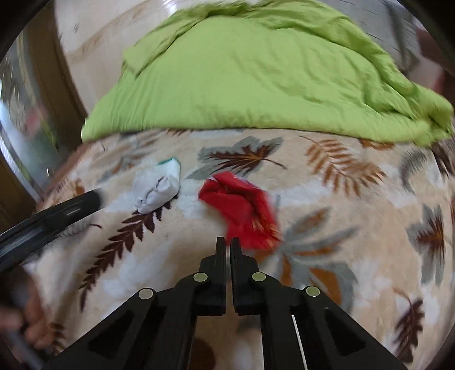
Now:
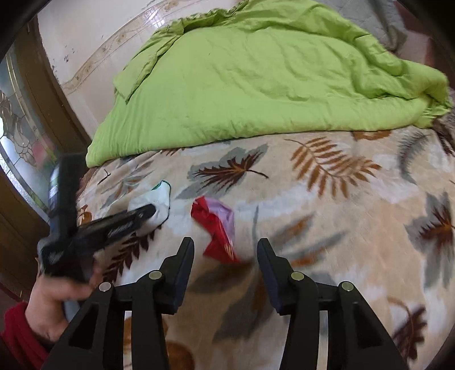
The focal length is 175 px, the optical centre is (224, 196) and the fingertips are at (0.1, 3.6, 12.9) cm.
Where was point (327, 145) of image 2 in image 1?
[338, 147]
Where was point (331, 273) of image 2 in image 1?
[348, 262]
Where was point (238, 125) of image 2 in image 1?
[255, 114]
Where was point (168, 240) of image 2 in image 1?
[179, 222]
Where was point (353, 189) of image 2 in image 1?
[365, 190]
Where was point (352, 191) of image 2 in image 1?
[364, 192]
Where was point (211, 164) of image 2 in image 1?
[224, 148]
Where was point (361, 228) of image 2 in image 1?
[373, 226]
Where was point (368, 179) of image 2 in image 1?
[378, 183]
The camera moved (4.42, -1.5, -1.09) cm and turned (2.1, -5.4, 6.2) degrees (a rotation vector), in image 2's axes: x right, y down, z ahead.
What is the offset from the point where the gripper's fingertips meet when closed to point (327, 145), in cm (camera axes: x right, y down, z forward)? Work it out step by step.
Match in image 1: (338, 147)
Lens distortion: too large to triangulate
Estimated depth ≈ 25.3 cm
Right of the camera ≈ 17.6 cm
Down from the camera ≈ -8.8 cm
Offset = (right, down, depth) − fingertips = (17.6, -8.8, 25.3) − (0.1, 3.6, 12.9) = (17.5, -12.4, 12.4) cm
Between the fingers? no
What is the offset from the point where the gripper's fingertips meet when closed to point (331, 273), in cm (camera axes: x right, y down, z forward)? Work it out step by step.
Match in image 1: (348, 262)
Lens distortion: too large to triangulate
Estimated depth ≈ 13.0 cm
Right of the camera ≈ 10.0 cm
Down from the camera ≈ 7.2 cm
Offset = (right, down, depth) − fingertips = (10.0, 7.2, 13.0) − (0.1, 3.6, 12.9) = (9.9, 3.6, 0.1) cm
Between the fingers? no
